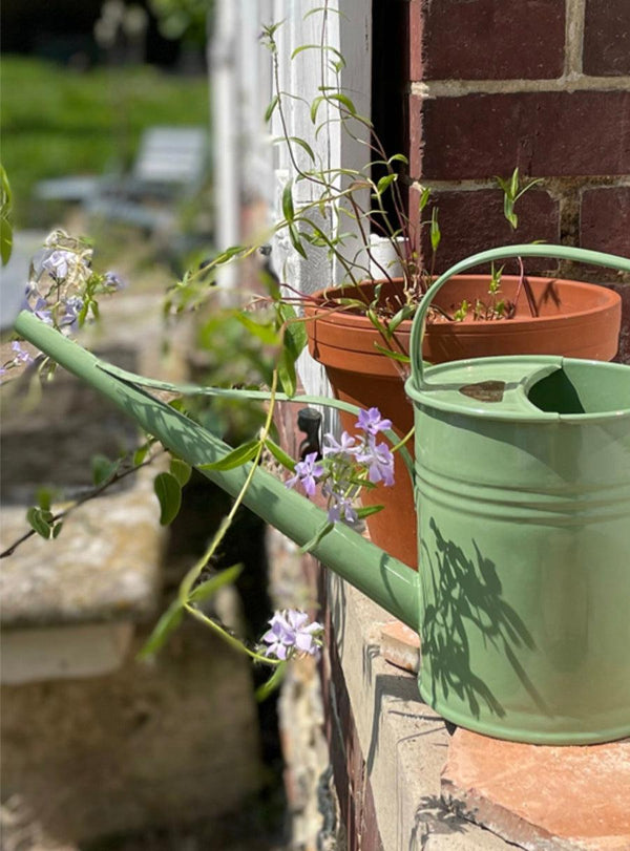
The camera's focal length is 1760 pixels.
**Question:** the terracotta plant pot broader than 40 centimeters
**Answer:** no

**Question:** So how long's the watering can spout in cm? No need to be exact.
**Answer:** 33 centimeters

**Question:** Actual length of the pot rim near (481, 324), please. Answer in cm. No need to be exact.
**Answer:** 22 centimeters

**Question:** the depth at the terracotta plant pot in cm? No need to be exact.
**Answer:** 121 centimeters

